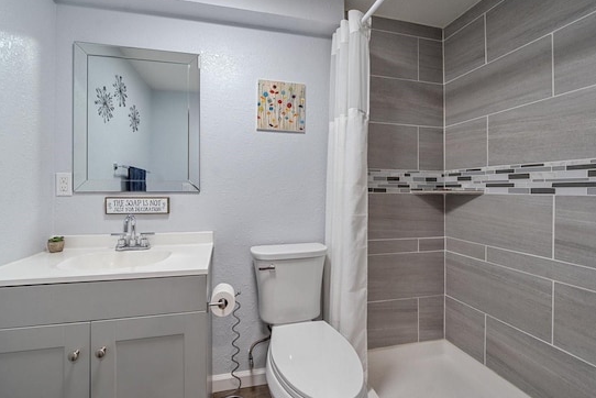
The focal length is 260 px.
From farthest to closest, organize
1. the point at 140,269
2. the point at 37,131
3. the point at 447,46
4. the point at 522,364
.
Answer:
the point at 447,46 > the point at 522,364 > the point at 37,131 > the point at 140,269

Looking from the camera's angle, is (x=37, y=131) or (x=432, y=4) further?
(x=432, y=4)

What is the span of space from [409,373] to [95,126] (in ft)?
7.51

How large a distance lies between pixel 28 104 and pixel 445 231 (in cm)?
242

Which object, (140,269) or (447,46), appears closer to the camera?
(140,269)

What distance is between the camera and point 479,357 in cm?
164

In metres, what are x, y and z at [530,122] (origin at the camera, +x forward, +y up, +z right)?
(1.40, 0.38, 1.15)

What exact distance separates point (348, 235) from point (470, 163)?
37.8 inches

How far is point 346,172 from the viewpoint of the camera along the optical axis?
1.39 m

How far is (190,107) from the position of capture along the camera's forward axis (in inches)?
55.2

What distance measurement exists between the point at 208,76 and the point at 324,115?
72cm

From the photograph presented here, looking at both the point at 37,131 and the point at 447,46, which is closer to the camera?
the point at 37,131

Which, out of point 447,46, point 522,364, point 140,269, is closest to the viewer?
point 140,269

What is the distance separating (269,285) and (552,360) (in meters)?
1.36

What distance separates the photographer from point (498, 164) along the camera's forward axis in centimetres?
155

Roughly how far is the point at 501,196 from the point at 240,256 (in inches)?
59.1

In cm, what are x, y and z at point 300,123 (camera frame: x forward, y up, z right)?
(159, 46, 1)

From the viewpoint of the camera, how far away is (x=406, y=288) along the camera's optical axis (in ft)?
5.87

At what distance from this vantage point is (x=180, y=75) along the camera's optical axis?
1.39m

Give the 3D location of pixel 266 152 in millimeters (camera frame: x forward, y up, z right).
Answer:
(1533, 275, -195)

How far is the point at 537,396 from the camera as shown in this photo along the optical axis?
1.36 m

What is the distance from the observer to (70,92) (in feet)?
4.12

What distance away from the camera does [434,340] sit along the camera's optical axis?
6.08ft
